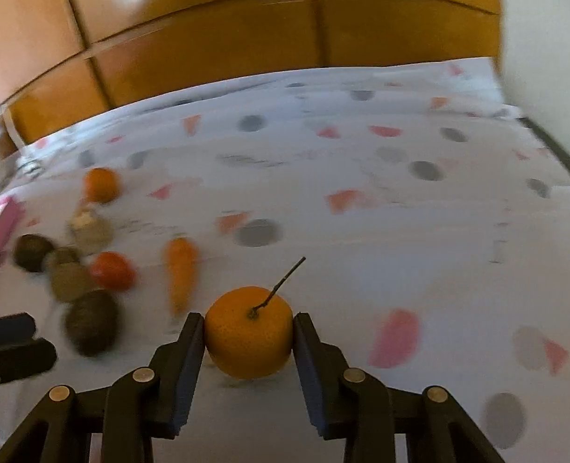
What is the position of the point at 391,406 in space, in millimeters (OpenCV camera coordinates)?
(31, 47, 64)

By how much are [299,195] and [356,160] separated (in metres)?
0.072

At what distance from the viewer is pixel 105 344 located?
5.17 inches

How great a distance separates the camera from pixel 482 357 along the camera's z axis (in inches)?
4.59

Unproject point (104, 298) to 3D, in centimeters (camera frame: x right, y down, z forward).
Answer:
(-10.8, 4.0, 14.5)

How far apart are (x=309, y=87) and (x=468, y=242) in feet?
1.039

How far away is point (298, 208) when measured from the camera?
8.46 inches

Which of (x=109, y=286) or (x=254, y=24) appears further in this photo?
(x=254, y=24)

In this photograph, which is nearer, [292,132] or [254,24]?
[292,132]

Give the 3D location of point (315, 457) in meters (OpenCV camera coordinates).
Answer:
(0.017, 0.097, 0.096)

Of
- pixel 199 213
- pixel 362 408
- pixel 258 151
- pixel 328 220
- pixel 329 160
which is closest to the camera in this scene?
pixel 362 408

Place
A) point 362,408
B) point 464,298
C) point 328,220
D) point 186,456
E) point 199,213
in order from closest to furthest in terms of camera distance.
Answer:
point 362,408
point 186,456
point 464,298
point 328,220
point 199,213

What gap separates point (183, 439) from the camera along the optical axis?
103mm

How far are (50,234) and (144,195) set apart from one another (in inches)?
4.68

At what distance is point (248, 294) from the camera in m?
0.115

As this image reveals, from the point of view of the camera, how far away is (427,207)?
20.2 cm

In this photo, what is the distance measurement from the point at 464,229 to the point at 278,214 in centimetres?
14.2

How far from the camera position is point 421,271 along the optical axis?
0.533 feet

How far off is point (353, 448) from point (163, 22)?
0.525 m

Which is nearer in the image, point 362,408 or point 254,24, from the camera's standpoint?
point 362,408

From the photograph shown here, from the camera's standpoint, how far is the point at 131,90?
0.413 m

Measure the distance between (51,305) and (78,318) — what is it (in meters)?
0.068

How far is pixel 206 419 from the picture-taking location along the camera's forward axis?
0.111 m
